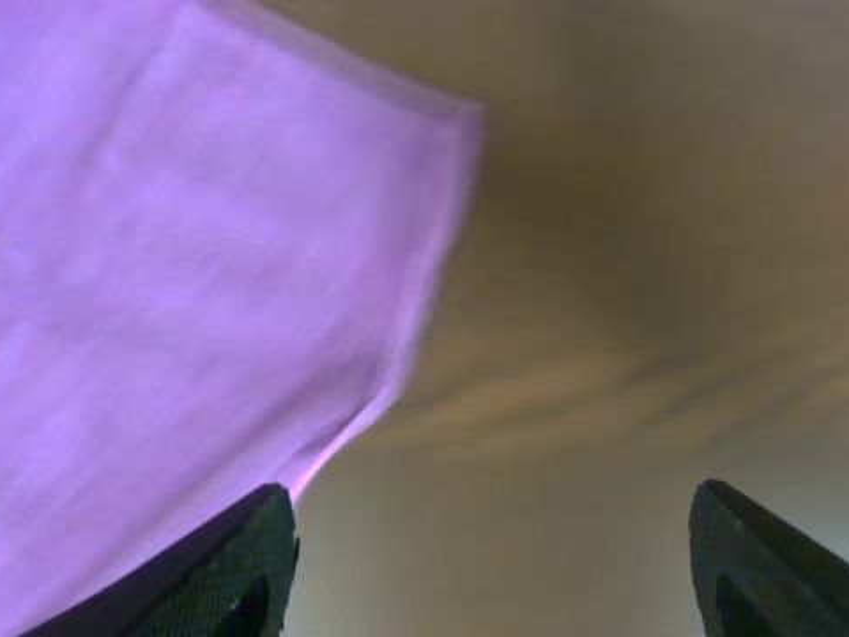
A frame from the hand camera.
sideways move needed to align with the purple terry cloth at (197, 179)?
left: 11.7 cm
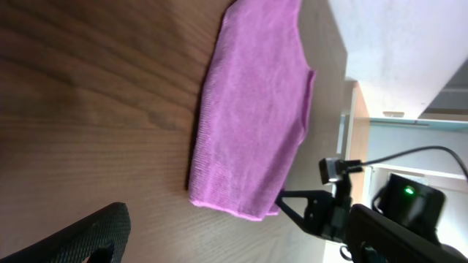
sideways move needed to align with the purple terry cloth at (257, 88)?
right: 2.9 cm
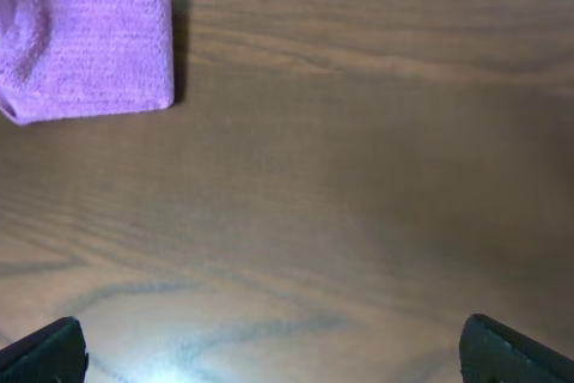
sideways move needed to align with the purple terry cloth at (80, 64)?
left: 14.7 cm
